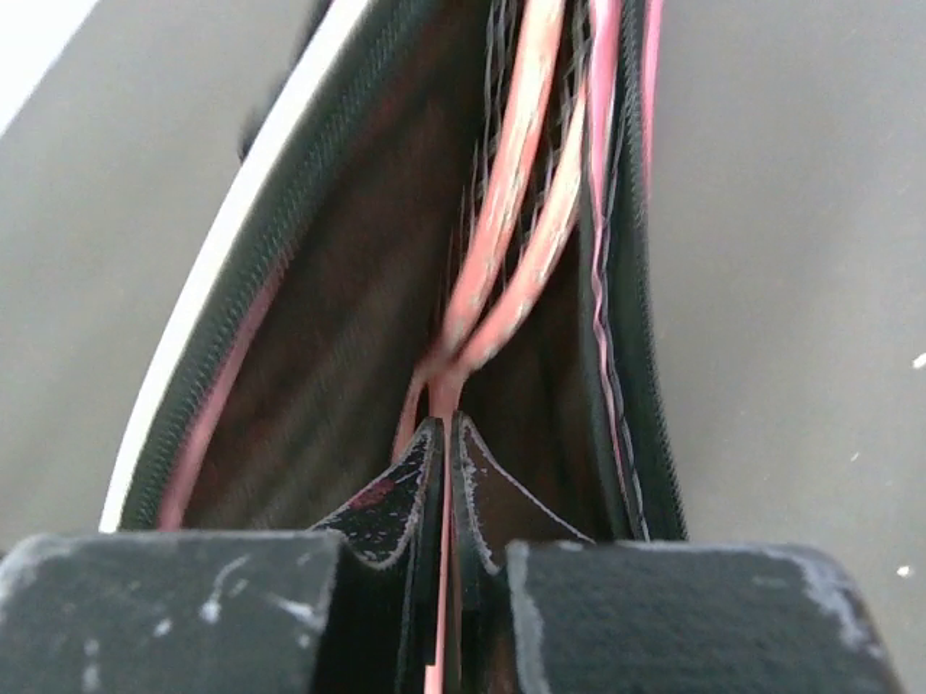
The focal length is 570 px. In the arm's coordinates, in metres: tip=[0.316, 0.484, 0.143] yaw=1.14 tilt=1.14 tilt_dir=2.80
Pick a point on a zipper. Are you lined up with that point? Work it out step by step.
Zipper: pixel (236, 285)
Spot straight below the gripper: (499, 460)
Gap right in the image ≈ -0.020 m
Gap up in the image ≈ 0.014 m
Image right, in the arm's axes = (cos(yaw), sin(yaw)) = (cos(1.14), sin(1.14)) = (0.418, 0.909)
Image up, in the arm's axes = (-sin(yaw), cos(yaw)) = (-0.909, 0.418)
Move = gap right × image right + gap up × image up = -0.020 × (0.418, 0.909) + 0.014 × (-0.909, 0.418) = (-0.021, -0.012) m
New position = tip + move = (0.316, 0.484) + (-0.021, -0.012) = (0.295, 0.472) m
Distance to move = √((-0.021)² + (-0.012)²) = 0.024 m
Lined up (within 0.02 m)? 0.024 ≥ 0.02, so no
